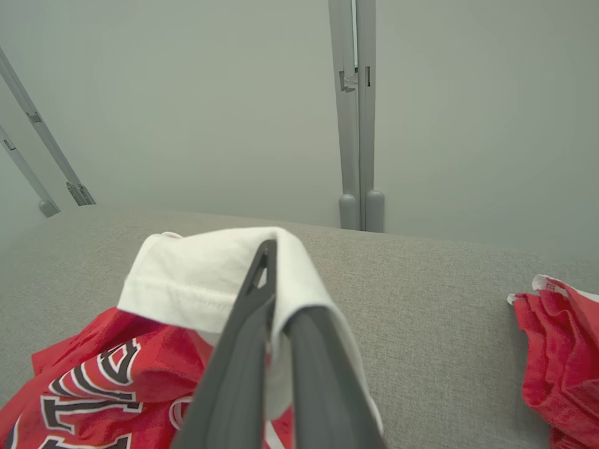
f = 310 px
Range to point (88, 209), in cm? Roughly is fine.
57 centimeters.

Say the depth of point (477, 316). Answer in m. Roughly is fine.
0.28 meters.

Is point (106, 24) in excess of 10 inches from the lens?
Yes.

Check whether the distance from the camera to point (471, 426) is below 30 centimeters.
Yes.

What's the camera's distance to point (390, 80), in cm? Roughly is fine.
54 centimeters.

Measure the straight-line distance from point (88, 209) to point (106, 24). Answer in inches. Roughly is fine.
16 inches.

